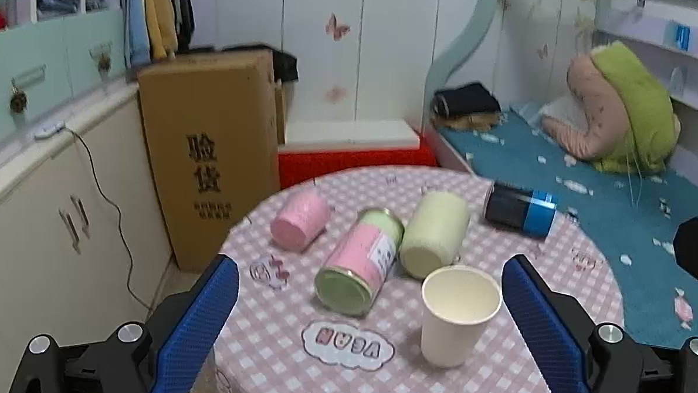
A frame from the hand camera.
Starting at the pink cup at (301,218) in the picture, which horizontal direction leads toward the pale green cup at (433,233), right or left? right
Would a gripper moving from the dark blue cylinder at (522,207) to the pink cup at (301,218) need to go rightward in the frame? no
Should the operator aim the camera further left or right to frame the cardboard box at (210,157) in the middle? left
To tow the cardboard box at (210,157) closer to the centre of the photo, which side of it should the rope be tied to, right or left? right
